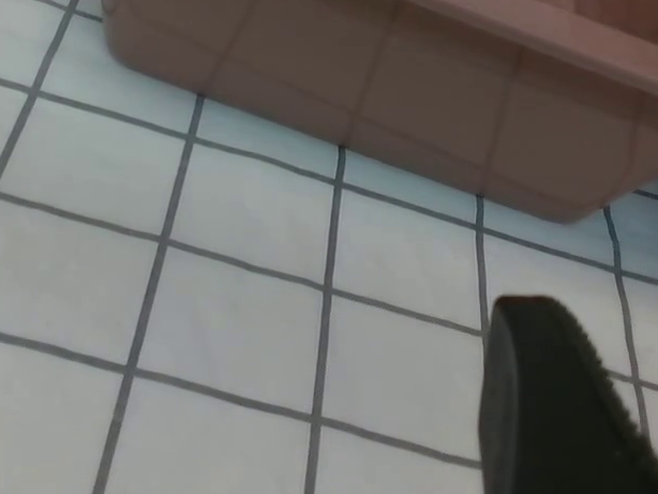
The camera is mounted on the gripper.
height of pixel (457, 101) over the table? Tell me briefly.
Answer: Pixel (457, 101) is 4.7 cm above the table.
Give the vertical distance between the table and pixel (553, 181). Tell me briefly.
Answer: Measured up from the table, pixel (553, 181) is at 2.6 cm.
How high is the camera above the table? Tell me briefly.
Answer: The lens's height over the table is 22.2 cm.
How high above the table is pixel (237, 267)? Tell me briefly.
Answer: Measured up from the table, pixel (237, 267) is at 0.0 cm.
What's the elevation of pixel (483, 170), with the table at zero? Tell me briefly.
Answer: Pixel (483, 170) is 1.8 cm above the table.
